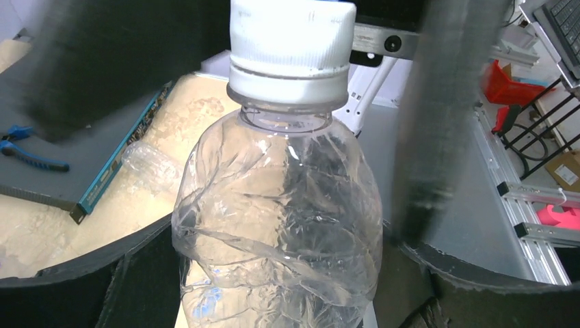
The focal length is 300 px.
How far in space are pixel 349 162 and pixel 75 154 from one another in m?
0.578

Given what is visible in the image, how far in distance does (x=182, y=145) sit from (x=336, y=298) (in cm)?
58.9

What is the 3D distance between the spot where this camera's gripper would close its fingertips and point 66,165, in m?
0.510

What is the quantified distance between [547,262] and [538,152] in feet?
6.210

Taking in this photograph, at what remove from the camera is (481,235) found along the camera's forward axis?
652mm

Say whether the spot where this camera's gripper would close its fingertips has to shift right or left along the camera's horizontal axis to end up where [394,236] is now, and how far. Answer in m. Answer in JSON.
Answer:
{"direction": "right", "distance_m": 0.044}

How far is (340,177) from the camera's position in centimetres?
10.4

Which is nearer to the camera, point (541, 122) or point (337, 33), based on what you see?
point (337, 33)

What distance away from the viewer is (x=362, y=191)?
0.355ft

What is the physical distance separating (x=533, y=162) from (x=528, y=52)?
122.9 cm

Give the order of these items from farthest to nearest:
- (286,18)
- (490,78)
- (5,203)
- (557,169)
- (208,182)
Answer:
(490,78) > (557,169) > (5,203) > (208,182) > (286,18)

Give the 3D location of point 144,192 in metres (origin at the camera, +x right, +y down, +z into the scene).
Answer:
(-0.280, 0.051, 0.551)

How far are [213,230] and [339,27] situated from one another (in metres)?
0.077

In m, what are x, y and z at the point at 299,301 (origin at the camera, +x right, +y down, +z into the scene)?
(0.002, 0.050, 0.107)

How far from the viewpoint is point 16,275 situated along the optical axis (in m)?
0.433

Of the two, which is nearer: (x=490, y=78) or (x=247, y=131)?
(x=247, y=131)

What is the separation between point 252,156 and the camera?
10.0cm

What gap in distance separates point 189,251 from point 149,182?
0.516 metres

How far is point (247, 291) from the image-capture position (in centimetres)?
10.7

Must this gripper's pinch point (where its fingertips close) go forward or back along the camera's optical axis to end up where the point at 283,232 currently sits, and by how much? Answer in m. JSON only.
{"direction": "back", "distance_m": 0.048}

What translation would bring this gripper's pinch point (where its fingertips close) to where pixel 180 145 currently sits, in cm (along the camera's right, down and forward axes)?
(-23.4, -6.7, 48.2)

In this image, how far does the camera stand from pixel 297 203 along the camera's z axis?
0.327ft

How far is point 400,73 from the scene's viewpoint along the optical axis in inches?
31.77

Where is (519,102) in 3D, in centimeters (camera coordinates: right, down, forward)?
(185.5, -51.9, 239.9)

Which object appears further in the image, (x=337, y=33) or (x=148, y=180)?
(x=148, y=180)

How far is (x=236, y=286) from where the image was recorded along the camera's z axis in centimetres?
10.7

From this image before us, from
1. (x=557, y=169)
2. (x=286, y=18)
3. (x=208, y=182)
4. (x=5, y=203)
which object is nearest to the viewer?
(x=286, y=18)
